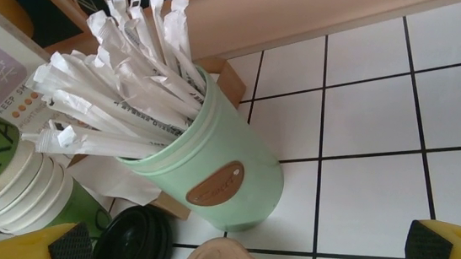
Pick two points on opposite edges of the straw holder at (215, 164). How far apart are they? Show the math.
Actual span ≈ 9.3 cm
Opposite edges: (181, 203), (246, 123)
Span in pixels = √((246 - 181)² + (203 - 123)²) = 103 px
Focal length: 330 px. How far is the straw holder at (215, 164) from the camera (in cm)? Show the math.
Distance = focal length · actual span / span in pixels = 330 · 9.3 / 103 = 29.8 cm
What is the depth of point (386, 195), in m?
0.305
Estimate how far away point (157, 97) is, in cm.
21.5
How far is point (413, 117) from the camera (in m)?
0.336
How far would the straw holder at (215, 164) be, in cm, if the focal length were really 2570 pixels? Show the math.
Distance = focal length · actual span / span in pixels = 2570 · 9.3 / 103 = 232.0 cm
